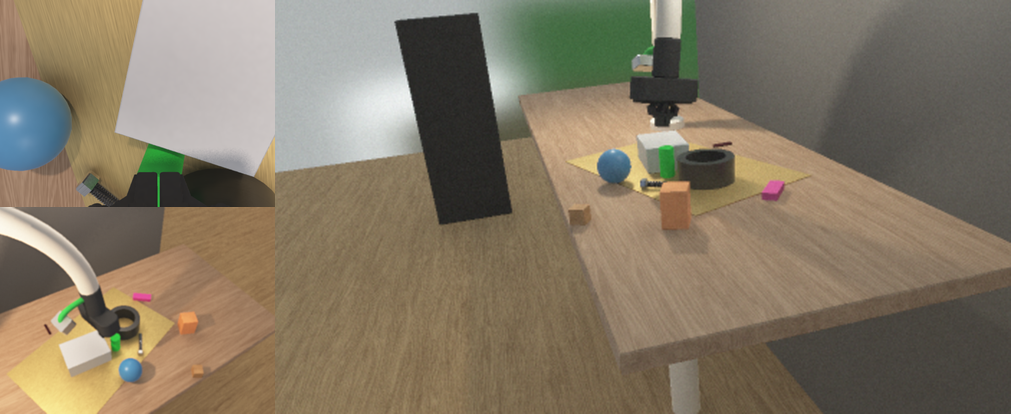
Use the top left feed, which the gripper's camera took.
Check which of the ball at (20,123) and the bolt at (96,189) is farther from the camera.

bolt

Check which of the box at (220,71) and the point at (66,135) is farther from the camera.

point at (66,135)

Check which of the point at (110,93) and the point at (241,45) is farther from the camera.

point at (110,93)

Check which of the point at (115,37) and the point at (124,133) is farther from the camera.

point at (115,37)

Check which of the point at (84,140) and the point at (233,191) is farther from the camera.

point at (84,140)

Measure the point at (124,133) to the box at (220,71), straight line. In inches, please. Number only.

2.7

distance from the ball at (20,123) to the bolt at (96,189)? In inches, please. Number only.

3.9

